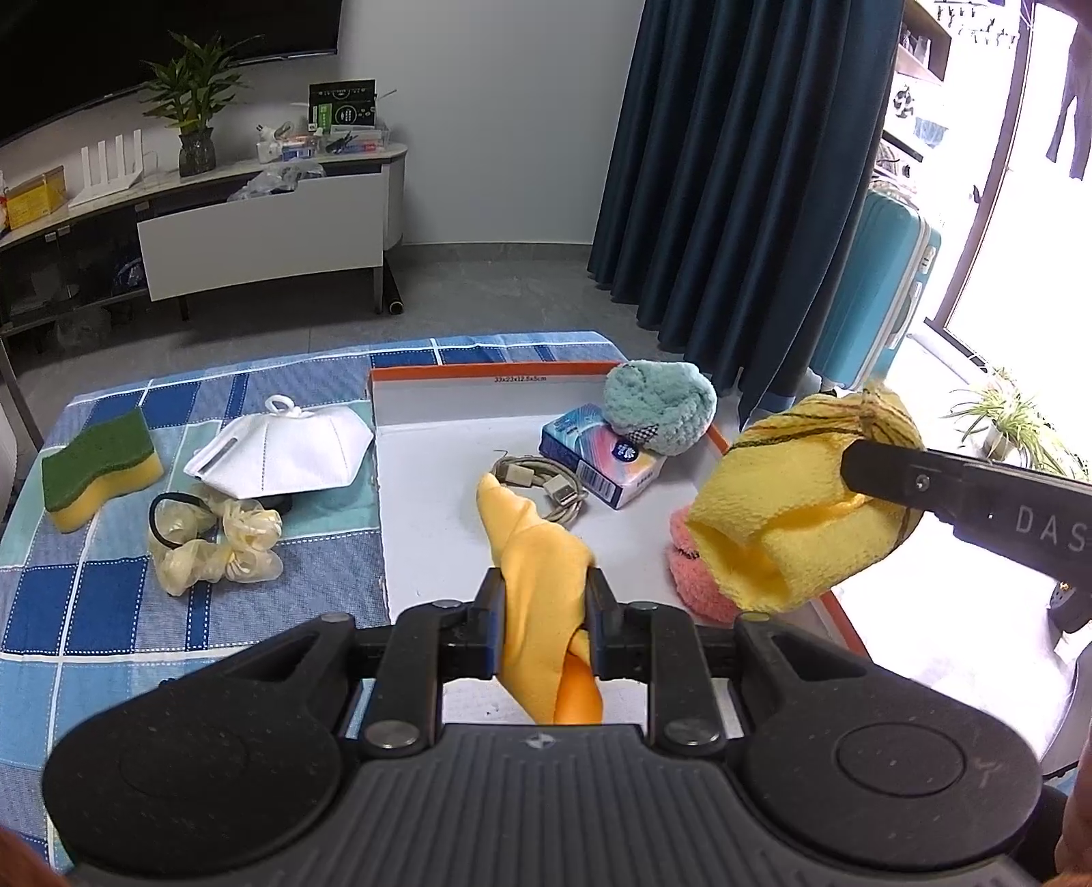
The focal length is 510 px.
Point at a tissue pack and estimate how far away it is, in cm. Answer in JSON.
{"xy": [612, 466], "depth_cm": 33.1}
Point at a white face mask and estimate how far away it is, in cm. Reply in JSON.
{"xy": [290, 447], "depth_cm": 28.1}
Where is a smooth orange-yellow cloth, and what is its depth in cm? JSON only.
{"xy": [544, 561], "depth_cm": 14.3}
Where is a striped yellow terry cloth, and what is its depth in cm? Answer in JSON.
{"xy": [775, 522], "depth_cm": 15.9}
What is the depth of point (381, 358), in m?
0.44
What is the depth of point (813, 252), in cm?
84.1
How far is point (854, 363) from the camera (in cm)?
118.2
